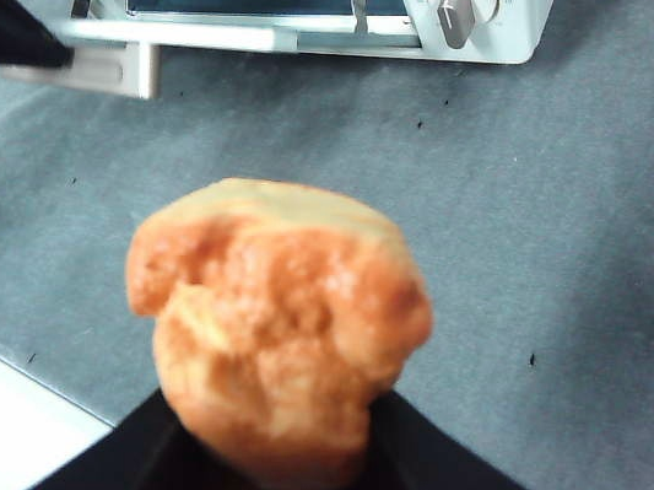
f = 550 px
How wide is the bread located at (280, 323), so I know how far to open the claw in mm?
around 45 mm
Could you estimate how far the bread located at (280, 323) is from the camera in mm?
around 78 mm
